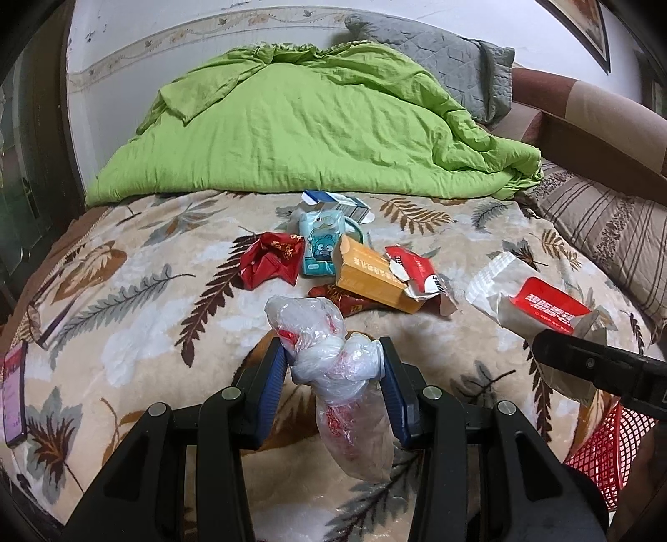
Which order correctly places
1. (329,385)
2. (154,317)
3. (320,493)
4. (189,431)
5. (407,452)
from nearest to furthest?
(189,431)
(329,385)
(320,493)
(407,452)
(154,317)

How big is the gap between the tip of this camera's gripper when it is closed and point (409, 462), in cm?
11.4

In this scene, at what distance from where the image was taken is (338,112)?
536 mm

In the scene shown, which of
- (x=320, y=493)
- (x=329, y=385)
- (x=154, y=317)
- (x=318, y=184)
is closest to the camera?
(x=329, y=385)

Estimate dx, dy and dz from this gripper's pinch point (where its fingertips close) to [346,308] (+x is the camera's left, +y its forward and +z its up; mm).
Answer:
(-14, 116, 5)

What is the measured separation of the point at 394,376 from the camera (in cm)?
8.8

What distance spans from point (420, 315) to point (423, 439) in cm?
21.1

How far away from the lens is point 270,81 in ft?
1.621

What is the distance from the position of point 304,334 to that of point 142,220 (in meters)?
0.470

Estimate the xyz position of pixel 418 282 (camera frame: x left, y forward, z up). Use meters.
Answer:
(-0.085, 0.243, -0.005)

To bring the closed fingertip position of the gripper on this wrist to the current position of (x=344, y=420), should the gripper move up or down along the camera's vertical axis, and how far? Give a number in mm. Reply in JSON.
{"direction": "down", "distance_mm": 26}

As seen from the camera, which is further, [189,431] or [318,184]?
[318,184]

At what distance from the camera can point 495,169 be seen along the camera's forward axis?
0.545m

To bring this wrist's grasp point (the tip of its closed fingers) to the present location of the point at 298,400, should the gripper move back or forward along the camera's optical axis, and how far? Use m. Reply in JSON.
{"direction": "forward", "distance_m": 0.052}

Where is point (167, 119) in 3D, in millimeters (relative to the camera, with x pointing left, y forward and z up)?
(408, 446, 392)

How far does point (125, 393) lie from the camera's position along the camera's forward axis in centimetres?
15.6

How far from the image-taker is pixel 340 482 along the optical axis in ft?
0.441

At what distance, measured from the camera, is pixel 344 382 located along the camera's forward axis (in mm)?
94

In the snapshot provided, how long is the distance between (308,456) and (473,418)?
131mm

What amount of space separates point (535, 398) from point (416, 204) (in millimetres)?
418

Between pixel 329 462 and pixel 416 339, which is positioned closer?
pixel 329 462

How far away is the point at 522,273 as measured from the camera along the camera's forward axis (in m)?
0.146

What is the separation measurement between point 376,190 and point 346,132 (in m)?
0.169

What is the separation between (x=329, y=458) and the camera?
0.147 metres

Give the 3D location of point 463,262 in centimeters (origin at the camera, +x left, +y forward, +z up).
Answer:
(-18.7, 33.1, 2.2)

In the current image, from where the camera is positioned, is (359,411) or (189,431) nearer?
(189,431)

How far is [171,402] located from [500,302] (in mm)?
252
